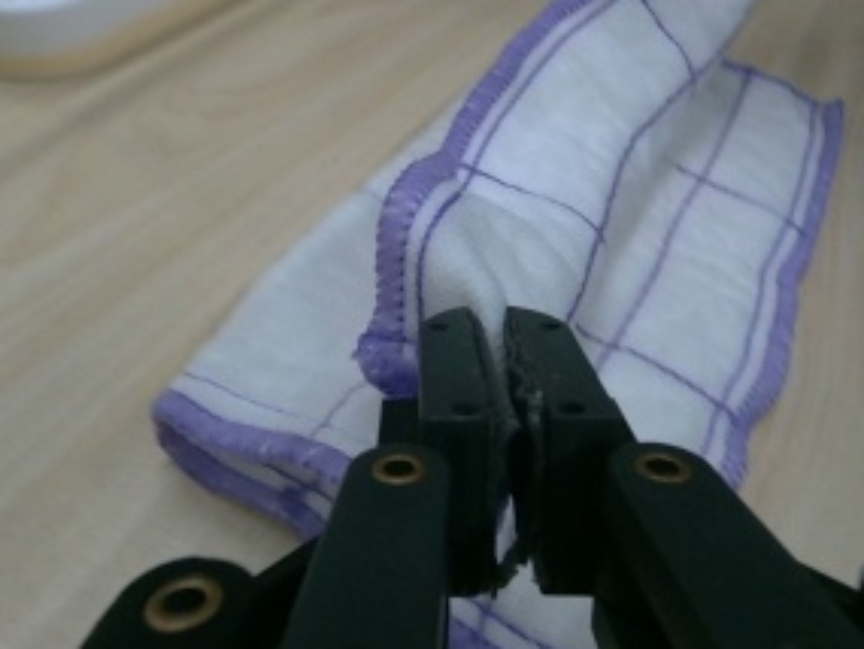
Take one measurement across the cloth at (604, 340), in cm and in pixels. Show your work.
Real size ≈ 14.5 cm
Opposite edges: (412, 140), (738, 479)
Size in the image = sqrt((738 - 412)^2 + (479 - 140)^2) = 470 px
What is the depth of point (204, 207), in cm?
19.4
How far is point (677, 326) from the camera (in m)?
0.192
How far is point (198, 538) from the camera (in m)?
0.139
